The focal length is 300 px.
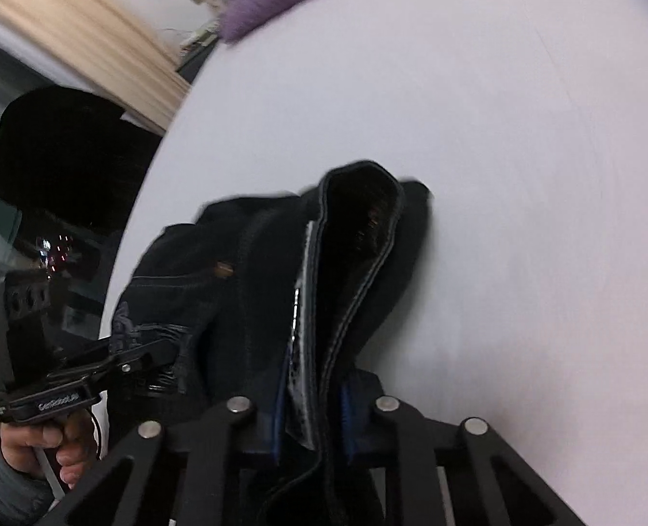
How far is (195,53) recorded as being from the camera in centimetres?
146.0

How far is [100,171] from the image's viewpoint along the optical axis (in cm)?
89.5

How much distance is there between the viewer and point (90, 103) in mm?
874

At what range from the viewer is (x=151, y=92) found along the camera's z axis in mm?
1388

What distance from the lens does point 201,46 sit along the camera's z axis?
144.5 centimetres

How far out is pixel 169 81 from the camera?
1473 millimetres

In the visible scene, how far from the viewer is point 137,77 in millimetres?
1285

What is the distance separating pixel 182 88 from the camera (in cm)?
155.9

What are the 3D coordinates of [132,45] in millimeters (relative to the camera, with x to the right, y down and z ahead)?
(-1188, -1408, 1211)

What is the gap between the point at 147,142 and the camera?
114.5 centimetres
